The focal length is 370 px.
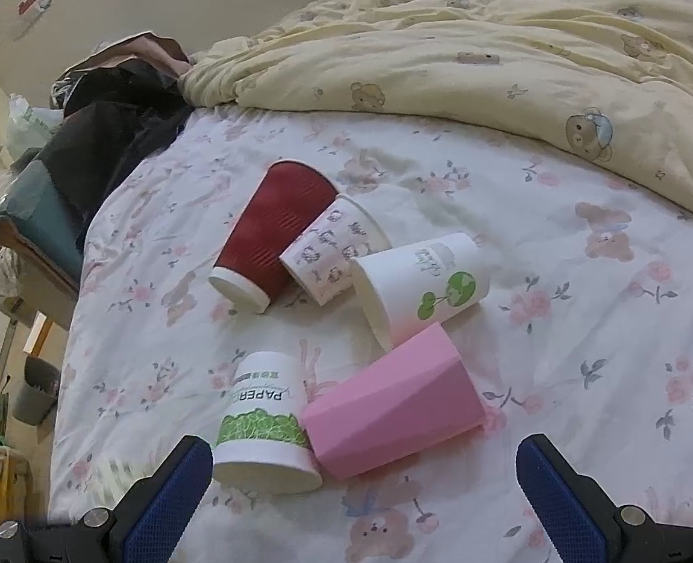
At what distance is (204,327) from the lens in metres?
0.346

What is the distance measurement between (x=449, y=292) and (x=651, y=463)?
170 millimetres

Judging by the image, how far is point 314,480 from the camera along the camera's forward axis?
0.203 metres

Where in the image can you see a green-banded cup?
[263,425]

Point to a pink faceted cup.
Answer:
(397, 408)

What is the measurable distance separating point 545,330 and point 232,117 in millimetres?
707

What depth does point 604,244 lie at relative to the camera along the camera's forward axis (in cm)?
24.1

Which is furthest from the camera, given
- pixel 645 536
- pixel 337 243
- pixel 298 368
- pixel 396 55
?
pixel 396 55

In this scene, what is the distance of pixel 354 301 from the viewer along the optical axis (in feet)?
0.991

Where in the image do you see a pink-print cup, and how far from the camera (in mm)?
[331,251], 275 mm

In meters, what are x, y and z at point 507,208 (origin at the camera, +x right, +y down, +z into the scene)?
(0.136, -0.066, 0.295)

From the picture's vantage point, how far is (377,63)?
0.435 m

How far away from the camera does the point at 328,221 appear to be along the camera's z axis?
0.283 m

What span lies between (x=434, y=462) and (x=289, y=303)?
0.184 meters

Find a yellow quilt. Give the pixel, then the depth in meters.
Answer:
[560, 71], 0.309 meters

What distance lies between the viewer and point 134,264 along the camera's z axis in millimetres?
462

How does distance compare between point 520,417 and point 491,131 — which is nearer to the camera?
point 520,417

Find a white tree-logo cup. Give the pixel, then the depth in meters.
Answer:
(426, 288), 0.227 meters

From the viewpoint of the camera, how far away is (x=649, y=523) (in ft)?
0.156

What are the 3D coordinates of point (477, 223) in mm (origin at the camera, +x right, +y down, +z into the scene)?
(109, -51, 298)

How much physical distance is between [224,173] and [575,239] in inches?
18.54

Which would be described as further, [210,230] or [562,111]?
[210,230]

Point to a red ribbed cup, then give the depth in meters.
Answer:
[274, 231], 0.316 meters
